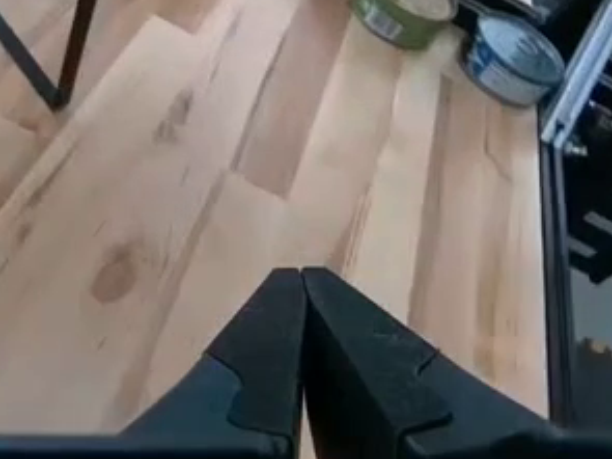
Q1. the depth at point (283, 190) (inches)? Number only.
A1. 16.1

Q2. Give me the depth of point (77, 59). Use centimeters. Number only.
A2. 34.0

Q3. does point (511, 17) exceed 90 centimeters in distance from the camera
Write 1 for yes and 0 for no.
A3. 0

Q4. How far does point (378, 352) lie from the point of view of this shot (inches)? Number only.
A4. 3.0

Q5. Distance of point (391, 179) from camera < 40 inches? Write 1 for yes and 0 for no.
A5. 1

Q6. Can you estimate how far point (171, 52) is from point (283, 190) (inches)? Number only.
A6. 4.8

